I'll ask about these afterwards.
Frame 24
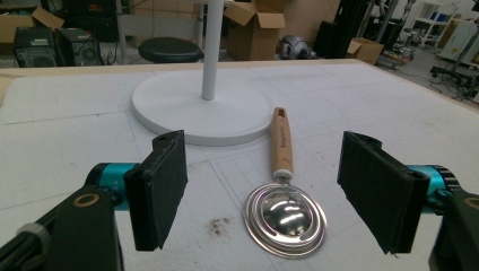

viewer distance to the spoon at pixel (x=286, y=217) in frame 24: 21.9cm.
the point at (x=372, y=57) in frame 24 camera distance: 265.9cm.
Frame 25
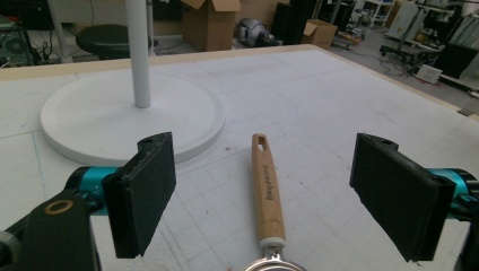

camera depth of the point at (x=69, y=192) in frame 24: 21.0cm.
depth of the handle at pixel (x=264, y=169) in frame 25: 23.2cm.
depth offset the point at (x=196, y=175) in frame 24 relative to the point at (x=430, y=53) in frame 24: -425.2cm.
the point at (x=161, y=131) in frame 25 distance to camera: 27.4cm.
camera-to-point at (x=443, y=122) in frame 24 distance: 44.9cm.
